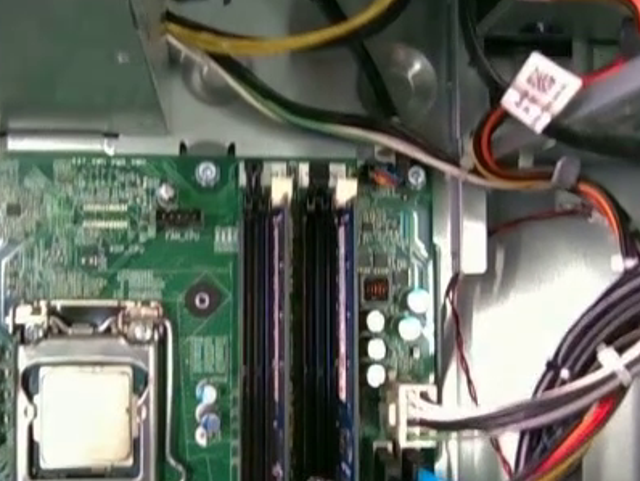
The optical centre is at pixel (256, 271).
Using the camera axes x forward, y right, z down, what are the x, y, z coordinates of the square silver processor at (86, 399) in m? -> (0.208, -0.056, 0.042)
